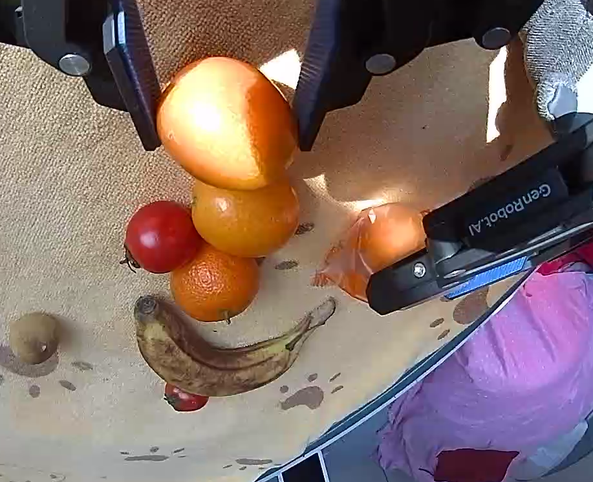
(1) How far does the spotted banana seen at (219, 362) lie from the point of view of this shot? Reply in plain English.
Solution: Seen from the camera, the spotted banana seen at (219, 362) lies at a depth of 0.227 m.
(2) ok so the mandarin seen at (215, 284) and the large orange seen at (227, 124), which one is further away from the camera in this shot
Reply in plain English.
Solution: When the mandarin seen at (215, 284) and the large orange seen at (227, 124) are compared by camera distance, the farther is the mandarin.
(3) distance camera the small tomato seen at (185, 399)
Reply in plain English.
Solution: The small tomato seen at (185, 399) lies at roughly 0.235 m from the camera.
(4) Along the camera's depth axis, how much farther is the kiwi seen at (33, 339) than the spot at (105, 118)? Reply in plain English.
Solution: With the spot at (105, 118) set to zero depth, the kiwi seen at (33, 339) sits at 0.030 m.
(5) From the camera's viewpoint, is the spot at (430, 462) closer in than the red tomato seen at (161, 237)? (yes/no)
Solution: no
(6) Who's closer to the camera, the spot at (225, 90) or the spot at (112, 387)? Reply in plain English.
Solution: Measured from the camera, the closer of the spot at (225, 90) and the spot at (112, 387) is the spot at (225, 90).
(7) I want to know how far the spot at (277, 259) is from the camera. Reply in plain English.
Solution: The distance from the camera to the spot at (277, 259) is 0.210 m.
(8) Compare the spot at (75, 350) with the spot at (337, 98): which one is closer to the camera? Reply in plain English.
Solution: Of the spot at (75, 350) and the spot at (337, 98), the lower depth value goes to the spot at (337, 98).
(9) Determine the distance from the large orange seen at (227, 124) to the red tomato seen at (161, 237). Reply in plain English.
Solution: The large orange seen at (227, 124) and the red tomato seen at (161, 237) sit about 0.068 m from each other.
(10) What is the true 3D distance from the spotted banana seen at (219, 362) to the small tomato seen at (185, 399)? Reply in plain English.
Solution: Between the spotted banana seen at (219, 362) and the small tomato seen at (185, 399), the distance is 0.039 m.
